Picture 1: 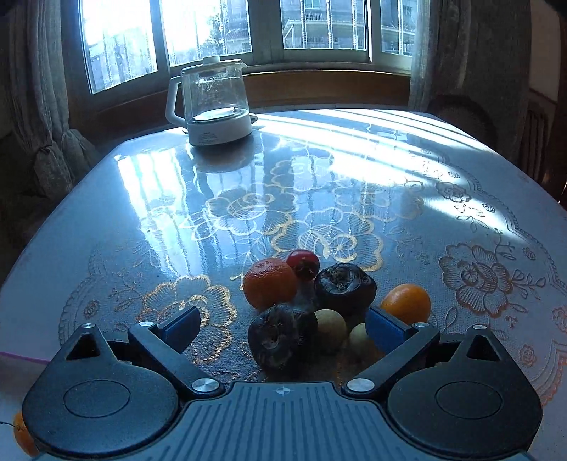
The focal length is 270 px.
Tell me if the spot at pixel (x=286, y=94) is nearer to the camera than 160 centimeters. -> Yes.
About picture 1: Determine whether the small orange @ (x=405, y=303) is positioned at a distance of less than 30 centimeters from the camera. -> Yes.
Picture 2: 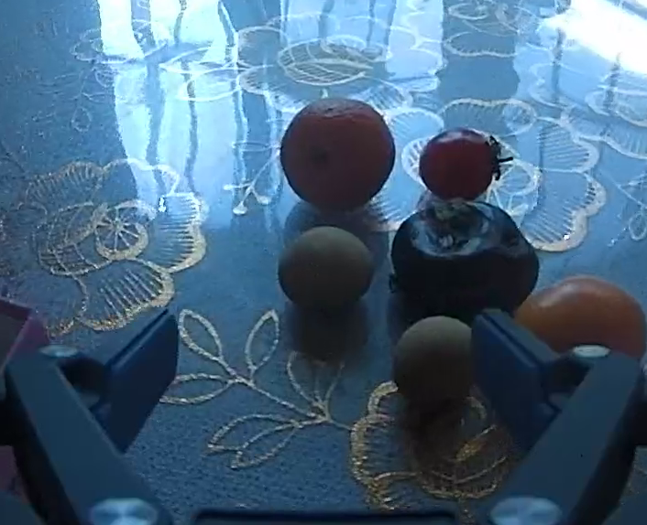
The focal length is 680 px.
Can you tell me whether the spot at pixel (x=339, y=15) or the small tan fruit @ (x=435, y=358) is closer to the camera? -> small tan fruit @ (x=435, y=358)
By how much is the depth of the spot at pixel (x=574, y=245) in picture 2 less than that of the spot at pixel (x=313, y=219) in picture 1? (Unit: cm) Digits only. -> 5.1
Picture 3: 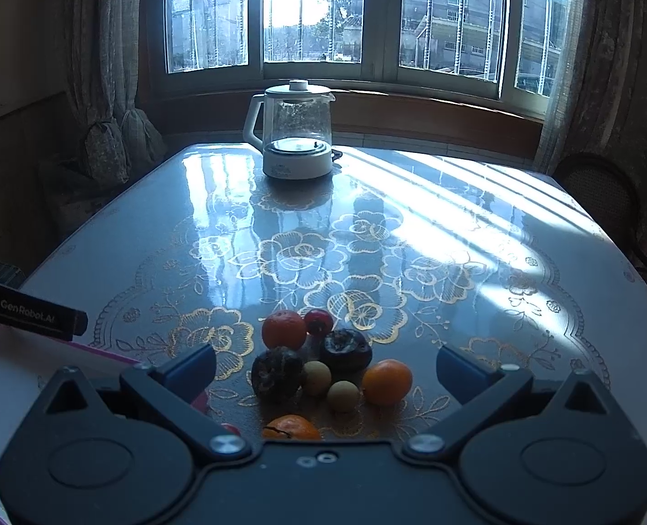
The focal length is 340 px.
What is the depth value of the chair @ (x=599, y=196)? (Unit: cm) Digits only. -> 92.5
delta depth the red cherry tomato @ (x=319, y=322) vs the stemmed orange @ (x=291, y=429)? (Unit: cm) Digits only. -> 9.5
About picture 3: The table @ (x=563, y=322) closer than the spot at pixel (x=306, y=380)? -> No.
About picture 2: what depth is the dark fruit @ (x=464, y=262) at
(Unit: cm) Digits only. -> 18.9
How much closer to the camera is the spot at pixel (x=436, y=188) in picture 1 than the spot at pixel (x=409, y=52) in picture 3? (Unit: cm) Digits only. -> 72.0
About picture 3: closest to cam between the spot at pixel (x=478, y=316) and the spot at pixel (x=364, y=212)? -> spot at pixel (x=478, y=316)
